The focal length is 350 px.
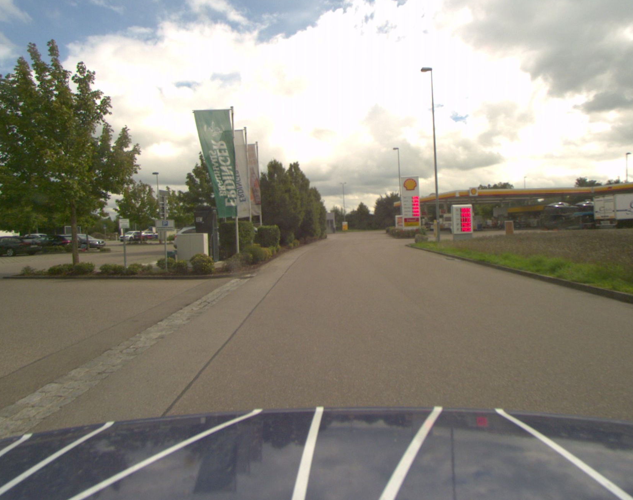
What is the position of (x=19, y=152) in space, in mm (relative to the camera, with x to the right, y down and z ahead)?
(-10265, -3376, 12071)

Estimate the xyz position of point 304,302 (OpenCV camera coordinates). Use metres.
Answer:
(-0.27, 1.16, 7.86)

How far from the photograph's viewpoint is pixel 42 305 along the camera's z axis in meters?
8.35

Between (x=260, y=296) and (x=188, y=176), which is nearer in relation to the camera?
(x=260, y=296)

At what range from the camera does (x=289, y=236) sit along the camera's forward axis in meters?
24.6

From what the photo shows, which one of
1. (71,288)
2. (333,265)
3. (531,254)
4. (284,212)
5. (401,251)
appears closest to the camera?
(71,288)

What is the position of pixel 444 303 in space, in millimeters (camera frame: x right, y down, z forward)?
(2657, 1108, 7269)

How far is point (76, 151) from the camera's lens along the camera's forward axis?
38.5ft

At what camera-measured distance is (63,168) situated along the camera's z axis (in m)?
10.3

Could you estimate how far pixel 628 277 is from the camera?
7559 millimetres

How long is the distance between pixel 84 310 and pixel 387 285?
7.19 m

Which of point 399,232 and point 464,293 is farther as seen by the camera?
point 399,232

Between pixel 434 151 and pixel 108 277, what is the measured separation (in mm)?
20484

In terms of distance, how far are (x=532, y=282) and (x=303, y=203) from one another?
21.5m

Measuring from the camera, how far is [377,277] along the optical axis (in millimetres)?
10913

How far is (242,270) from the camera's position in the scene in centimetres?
1303

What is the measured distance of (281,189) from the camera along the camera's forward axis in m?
23.2

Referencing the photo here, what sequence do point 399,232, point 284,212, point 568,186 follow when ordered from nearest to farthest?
point 284,212 → point 399,232 → point 568,186

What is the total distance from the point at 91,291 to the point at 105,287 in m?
0.64

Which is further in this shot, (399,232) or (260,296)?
(399,232)

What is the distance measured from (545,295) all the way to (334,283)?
5.17 meters

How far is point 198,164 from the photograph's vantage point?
73.9 feet

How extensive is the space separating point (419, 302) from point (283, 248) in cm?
1723
